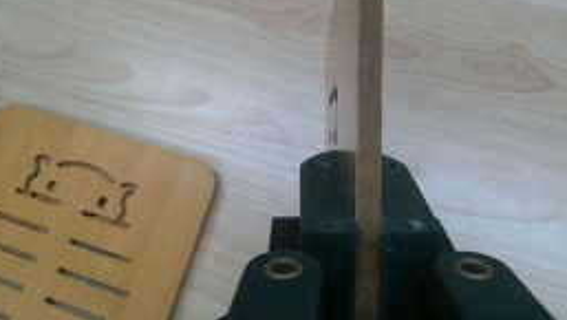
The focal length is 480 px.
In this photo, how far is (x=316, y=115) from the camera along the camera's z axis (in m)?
0.25

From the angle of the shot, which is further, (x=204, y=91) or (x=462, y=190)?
(x=204, y=91)

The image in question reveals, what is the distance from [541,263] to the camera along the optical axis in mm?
206

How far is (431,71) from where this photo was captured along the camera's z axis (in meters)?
0.24

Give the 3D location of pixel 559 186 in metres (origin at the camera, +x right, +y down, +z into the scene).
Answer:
(0.127, 0.012, 0.213)

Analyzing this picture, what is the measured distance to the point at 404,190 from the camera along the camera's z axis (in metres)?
0.09

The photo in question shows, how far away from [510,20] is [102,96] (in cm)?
22.3

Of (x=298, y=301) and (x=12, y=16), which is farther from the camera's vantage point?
(x=12, y=16)

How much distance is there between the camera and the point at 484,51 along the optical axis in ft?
0.78

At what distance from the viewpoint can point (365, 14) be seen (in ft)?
0.26

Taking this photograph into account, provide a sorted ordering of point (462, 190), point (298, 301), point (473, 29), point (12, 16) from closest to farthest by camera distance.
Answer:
point (298, 301)
point (462, 190)
point (473, 29)
point (12, 16)

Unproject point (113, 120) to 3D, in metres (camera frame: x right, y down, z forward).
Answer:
(-0.093, -0.022, 0.269)

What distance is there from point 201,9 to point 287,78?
6.9 centimetres

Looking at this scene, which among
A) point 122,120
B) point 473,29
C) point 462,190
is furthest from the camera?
point 122,120

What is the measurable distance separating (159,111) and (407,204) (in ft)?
0.66

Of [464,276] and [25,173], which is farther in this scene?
[25,173]

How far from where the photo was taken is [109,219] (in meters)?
0.25

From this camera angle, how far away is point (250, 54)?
26.3 cm

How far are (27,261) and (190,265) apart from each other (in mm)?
84

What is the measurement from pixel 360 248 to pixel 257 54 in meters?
0.20

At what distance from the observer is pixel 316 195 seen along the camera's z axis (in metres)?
0.09

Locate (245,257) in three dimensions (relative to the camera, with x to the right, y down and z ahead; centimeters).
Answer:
(-1.8, 4.7, 23.4)

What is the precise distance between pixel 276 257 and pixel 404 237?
0.069 feet
